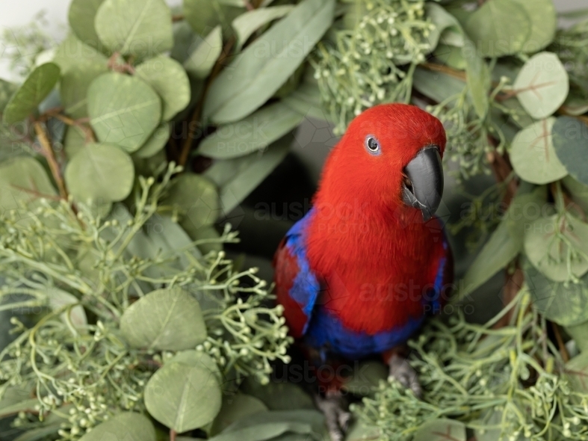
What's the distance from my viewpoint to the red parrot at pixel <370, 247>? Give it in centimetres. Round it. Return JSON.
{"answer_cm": 56}
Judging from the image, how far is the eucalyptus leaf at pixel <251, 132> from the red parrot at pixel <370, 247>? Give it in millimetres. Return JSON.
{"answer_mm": 126}
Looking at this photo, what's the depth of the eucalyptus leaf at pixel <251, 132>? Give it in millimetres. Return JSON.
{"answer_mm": 615}
